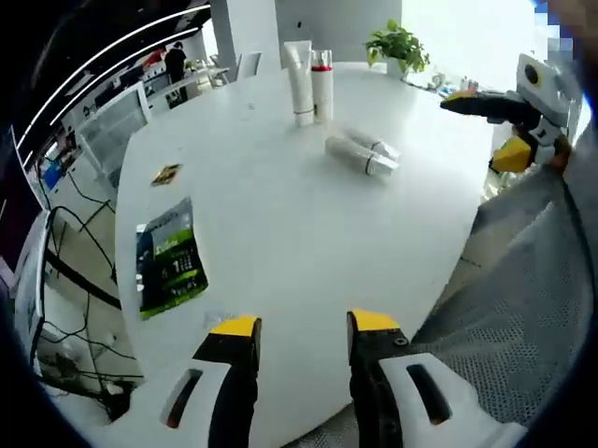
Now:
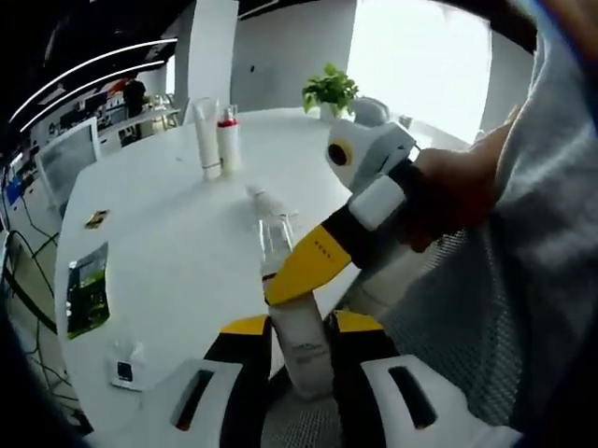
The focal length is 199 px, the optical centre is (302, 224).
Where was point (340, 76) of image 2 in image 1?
[403, 32]
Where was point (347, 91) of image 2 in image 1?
[412, 48]
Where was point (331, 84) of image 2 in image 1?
[398, 40]
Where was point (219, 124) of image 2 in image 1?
[313, 69]
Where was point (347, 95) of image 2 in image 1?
[413, 53]
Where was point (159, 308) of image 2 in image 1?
[279, 266]
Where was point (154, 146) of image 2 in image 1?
[217, 99]
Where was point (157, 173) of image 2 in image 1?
[233, 121]
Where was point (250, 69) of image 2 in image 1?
[297, 24]
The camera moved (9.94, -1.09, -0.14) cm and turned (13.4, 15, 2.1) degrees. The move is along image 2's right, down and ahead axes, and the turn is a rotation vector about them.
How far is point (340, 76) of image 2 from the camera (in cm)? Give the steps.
Same point in image 1: (403, 32)
Lens distortion: too large to triangulate
Depth ≈ 92.7 cm
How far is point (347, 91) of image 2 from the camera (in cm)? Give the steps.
Same point in image 1: (412, 48)
Lens distortion: too large to triangulate
Depth ≈ 94.4 cm
